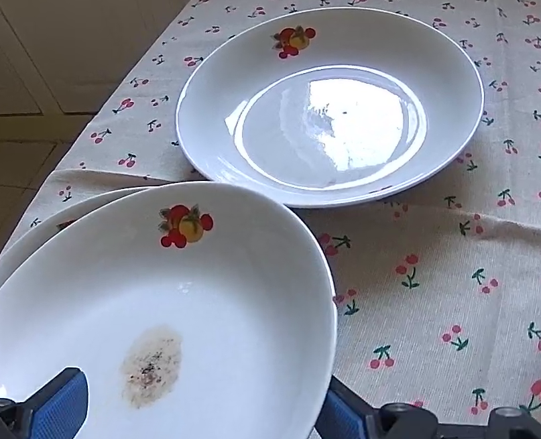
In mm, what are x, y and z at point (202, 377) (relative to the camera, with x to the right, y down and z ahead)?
(-23, 54, 164)

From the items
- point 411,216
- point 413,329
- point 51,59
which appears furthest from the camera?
point 51,59

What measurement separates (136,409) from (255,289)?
0.06 metres

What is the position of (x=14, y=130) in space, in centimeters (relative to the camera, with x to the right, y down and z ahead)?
(-72.3, -27.1, 128.1)

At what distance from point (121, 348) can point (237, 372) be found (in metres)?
0.05

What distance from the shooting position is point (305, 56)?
0.34 meters

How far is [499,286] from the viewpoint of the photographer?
21.6 centimetres

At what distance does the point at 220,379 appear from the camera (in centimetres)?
16.1

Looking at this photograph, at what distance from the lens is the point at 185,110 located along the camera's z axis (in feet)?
0.96

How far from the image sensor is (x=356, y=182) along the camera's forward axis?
0.27 metres

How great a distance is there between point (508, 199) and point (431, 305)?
77mm

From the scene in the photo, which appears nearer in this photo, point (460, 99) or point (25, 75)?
point (460, 99)

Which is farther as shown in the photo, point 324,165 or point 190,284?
point 324,165

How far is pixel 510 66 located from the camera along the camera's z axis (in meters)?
0.31

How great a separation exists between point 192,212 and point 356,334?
9.1 cm

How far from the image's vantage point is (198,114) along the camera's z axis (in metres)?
0.30

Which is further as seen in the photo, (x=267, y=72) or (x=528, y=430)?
(x=267, y=72)

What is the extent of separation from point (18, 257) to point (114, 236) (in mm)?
85

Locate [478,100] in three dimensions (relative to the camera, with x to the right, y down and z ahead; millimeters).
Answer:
(114, -66, 250)

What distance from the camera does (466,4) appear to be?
364 mm

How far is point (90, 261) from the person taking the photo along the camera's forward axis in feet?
0.68

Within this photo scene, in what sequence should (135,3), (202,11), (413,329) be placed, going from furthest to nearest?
1. (135,3)
2. (202,11)
3. (413,329)

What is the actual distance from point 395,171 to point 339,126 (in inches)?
1.98
